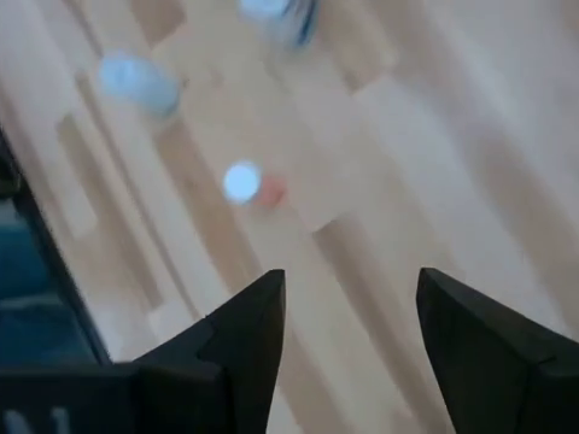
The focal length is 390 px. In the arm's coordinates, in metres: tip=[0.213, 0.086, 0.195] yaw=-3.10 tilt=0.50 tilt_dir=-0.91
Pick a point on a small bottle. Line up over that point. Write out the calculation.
Small bottle: at (133, 77)
Going straight down, the gripper lands at: (411, 255)
Offset right in the image ~ -0.204 m
Offset up in the image ~ 0.138 m
Image right, in the arm's axes = (cos(yaw), sin(yaw)) = (cos(-3.10), sin(-3.10)) = (-0.999, -0.042)
Image up, in the arm's axes = (-sin(yaw), cos(yaw)) = (0.042, -0.999)
Move = offset right * image right + offset up * image up = -0.204 * (-0.999, -0.042) + 0.138 * (0.042, -0.999) = (0.210, -0.129) m
Target = tip + move = (0.213, 0.086) + (0.210, -0.129) = (0.423, -0.043) m
Distance to move = sqrt(0.210**2 + (-0.129)**2) = 0.246 m
Lined up to begin with (within 0.02 m)? 0.246 >= 0.02, so no
